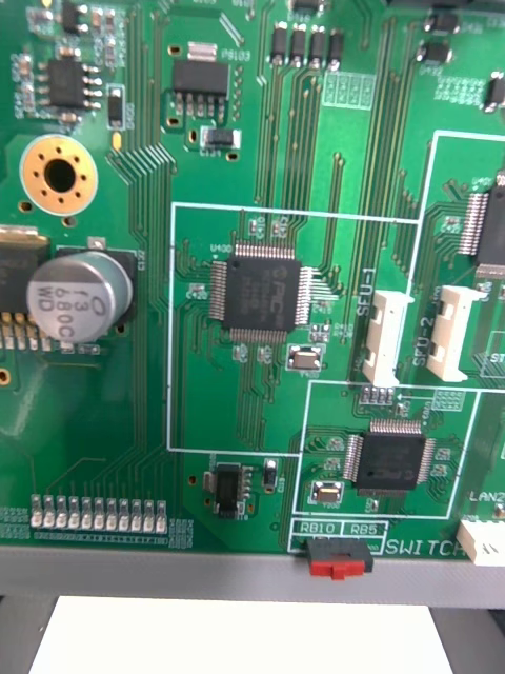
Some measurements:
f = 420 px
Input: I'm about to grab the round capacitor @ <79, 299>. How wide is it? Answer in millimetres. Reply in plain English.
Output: The estimated width of the round capacitor @ <79, 299> is 13 millimetres.
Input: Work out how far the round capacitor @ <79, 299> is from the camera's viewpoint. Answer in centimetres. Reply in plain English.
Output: The round capacitor @ <79, 299> lies at roughly 4.7 centimetres from the camera.
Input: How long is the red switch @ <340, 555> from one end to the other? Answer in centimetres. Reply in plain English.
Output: The overall length of the red switch @ <340, 555> works out to 1.0 centimetres.
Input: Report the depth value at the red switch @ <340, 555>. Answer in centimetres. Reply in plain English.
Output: Relative to the camera, the red switch @ <340, 555> sits at a depth of 6.5 centimetres.
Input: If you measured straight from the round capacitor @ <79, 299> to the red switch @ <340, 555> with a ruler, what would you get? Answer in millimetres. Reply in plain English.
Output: The distance from the round capacitor @ <79, 299> to the red switch @ <340, 555> is 55 millimetres.
